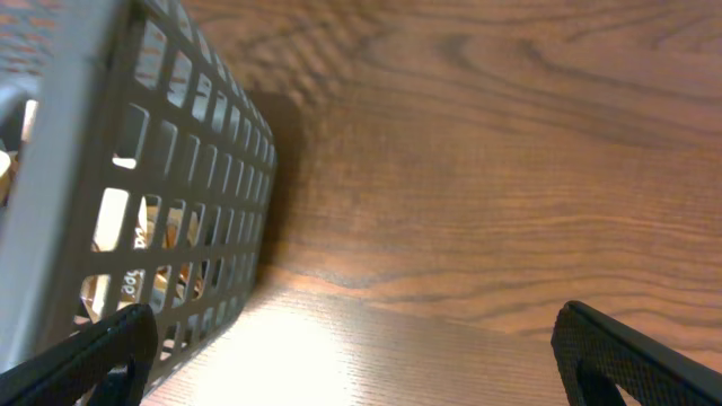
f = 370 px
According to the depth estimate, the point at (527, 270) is 13.5 in from the camera.
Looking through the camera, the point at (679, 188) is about 13.0 in away.
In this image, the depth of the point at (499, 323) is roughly 13.4 in.
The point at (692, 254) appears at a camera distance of 12.8 in.
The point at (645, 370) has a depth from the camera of 2.5 in.
